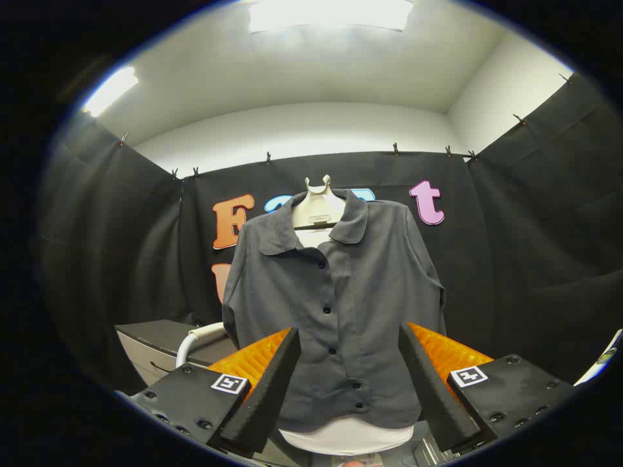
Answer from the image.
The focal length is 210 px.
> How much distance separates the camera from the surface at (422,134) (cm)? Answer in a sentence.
From the lens, the surface at (422,134) is about 163.9 centimetres away.
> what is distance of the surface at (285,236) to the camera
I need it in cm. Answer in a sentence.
From where the picture was taken, the surface at (285,236) is about 41.2 centimetres away.
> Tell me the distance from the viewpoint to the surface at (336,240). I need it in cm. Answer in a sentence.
In camera coordinates, the surface at (336,240) has a depth of 40.0 centimetres.
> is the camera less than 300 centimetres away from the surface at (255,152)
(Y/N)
Y.
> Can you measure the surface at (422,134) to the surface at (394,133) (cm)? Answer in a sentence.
From the surface at (422,134) to the surface at (394,133) it is 30.5 centimetres.
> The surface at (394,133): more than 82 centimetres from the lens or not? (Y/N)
Y.
